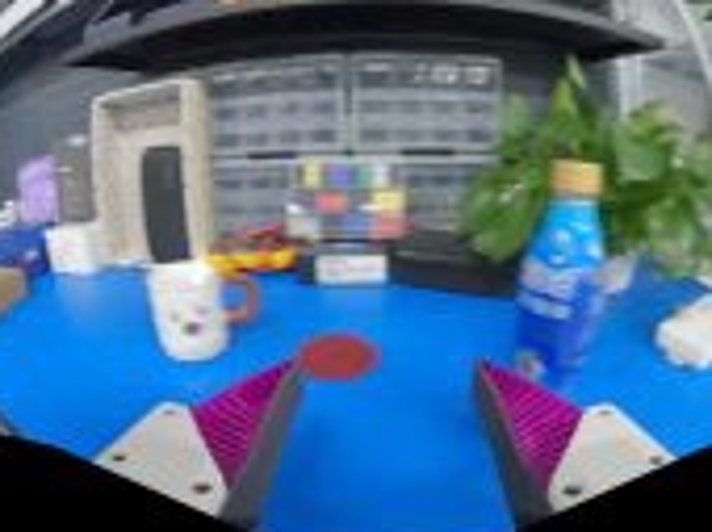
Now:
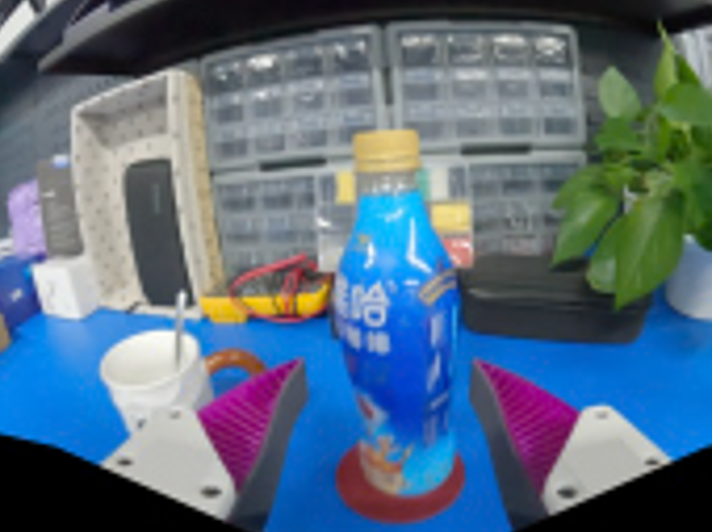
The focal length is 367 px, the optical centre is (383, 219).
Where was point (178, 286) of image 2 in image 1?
[179, 247]
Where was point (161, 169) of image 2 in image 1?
[172, 154]
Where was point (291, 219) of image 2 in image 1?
[269, 197]
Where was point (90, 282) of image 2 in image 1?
[101, 244]
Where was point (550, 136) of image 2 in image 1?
[472, 143]
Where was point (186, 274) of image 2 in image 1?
[187, 237]
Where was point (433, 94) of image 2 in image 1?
[383, 108]
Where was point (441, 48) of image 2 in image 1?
[392, 73]
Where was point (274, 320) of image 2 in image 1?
[255, 270]
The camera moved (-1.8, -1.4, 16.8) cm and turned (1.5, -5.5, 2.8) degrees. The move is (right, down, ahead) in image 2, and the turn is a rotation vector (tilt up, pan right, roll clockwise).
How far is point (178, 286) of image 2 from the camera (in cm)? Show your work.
Match in image 1: (179, 247)
Lens distortion: too large to triangulate
Depth by eye ≈ 46.1 cm
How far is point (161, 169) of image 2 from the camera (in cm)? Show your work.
Match in image 1: (172, 154)
Lens distortion: too large to triangulate
Depth by eye ≈ 42.1 cm
